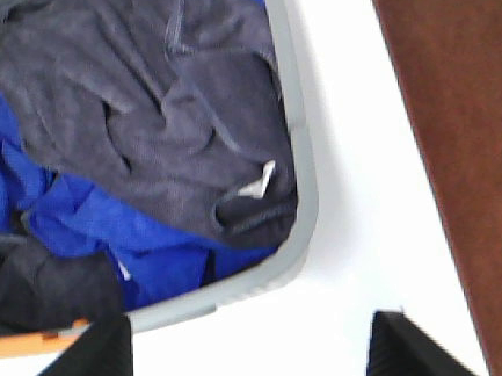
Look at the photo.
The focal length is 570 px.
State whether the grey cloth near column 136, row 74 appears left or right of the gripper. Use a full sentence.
Aligning the TCP with the grey cloth near column 136, row 74 requires a shift to the left.

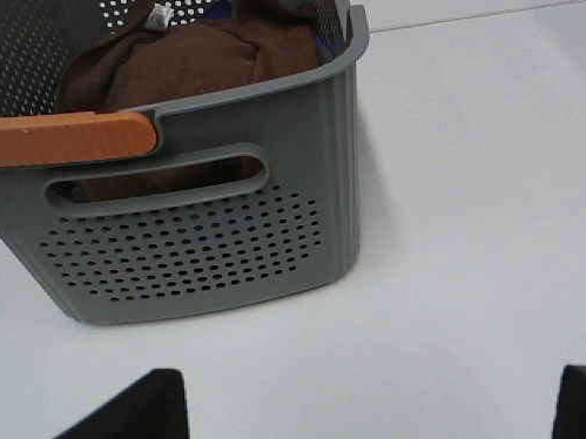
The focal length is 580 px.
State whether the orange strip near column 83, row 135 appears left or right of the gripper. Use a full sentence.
Aligning the TCP with the orange strip near column 83, row 135 requires a shift to the left.

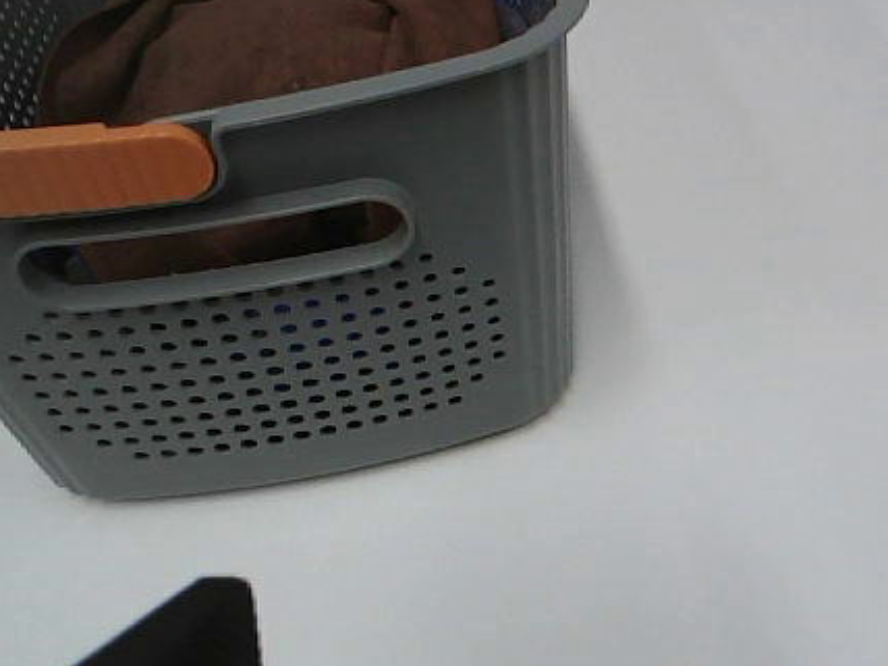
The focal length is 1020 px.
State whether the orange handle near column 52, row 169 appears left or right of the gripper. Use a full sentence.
Aligning the TCP with the orange handle near column 52, row 169 requires a shift to the left.

